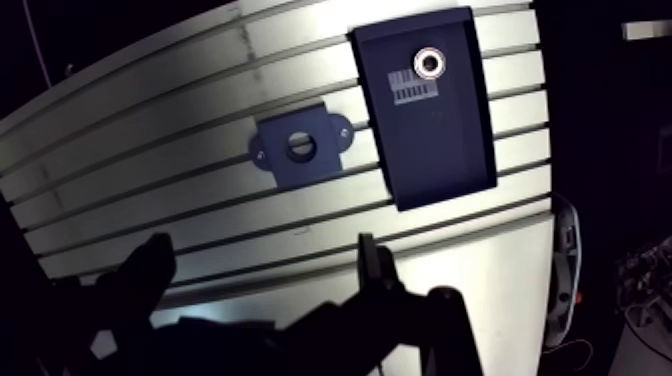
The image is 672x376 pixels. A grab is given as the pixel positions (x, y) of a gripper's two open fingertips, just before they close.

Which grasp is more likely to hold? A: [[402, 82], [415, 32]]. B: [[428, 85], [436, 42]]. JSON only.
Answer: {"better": "B", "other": "slips"}

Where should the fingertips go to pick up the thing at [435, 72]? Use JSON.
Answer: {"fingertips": [[421, 88], [435, 38]]}

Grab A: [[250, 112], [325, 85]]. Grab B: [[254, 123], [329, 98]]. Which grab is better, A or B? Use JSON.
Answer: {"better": "B", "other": "misses"}

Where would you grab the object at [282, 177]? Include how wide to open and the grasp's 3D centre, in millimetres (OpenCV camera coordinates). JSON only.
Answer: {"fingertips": [[263, 152], [341, 131]], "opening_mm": 90, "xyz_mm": [-33, -62, 422]}

